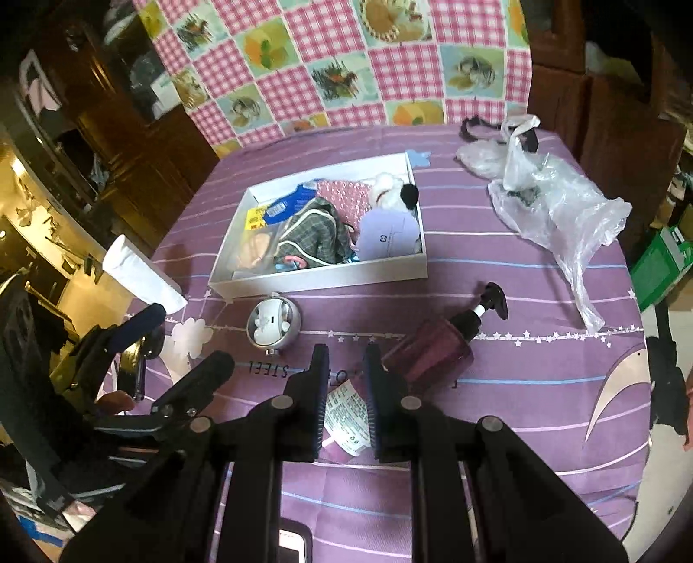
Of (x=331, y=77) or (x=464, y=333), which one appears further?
(x=331, y=77)

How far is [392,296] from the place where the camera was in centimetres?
27.5

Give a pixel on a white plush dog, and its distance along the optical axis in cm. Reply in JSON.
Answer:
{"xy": [389, 190], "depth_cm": 29.1}

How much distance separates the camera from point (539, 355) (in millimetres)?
193

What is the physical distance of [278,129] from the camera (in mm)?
543

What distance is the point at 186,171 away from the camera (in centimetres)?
73.2

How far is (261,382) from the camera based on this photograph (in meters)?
0.263

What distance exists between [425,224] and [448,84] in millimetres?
316

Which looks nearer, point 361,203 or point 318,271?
point 318,271

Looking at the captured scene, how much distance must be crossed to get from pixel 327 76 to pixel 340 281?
0.419m

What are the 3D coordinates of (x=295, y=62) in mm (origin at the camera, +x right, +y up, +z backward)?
(-93, 433, -376)

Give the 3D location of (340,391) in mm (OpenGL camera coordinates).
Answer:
(-2, -79, -188)

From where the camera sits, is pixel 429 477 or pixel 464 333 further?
pixel 464 333

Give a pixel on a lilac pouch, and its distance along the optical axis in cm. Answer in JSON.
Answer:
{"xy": [385, 235], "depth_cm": 27.0}

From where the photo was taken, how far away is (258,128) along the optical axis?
1.786ft

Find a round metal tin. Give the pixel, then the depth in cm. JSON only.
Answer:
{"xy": [273, 325], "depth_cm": 27.6}

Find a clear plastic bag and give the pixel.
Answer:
(549,208)

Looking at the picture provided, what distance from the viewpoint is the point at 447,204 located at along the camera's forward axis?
319 mm

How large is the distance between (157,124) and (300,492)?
0.946 m

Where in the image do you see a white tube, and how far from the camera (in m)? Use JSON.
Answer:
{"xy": [143, 275], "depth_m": 0.303}

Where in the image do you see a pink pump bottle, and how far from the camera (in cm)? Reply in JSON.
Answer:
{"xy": [427, 346], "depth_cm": 18.3}

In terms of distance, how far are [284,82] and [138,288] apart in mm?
476

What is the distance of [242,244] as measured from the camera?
0.346 metres
